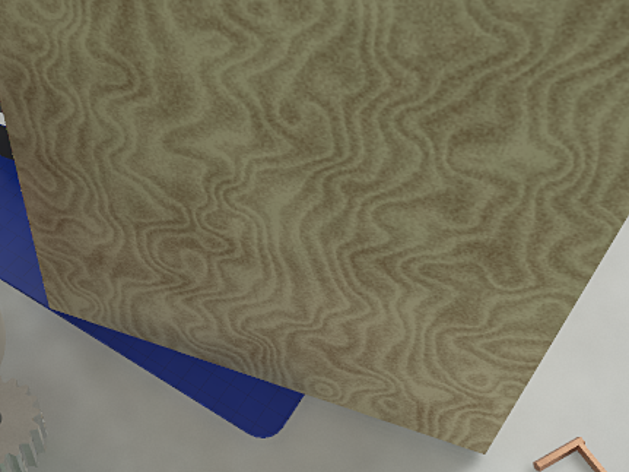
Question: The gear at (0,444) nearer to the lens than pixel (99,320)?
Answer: yes

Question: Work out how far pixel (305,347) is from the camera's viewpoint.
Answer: about 35.8 cm

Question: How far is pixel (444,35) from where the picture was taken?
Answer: about 22.5 cm

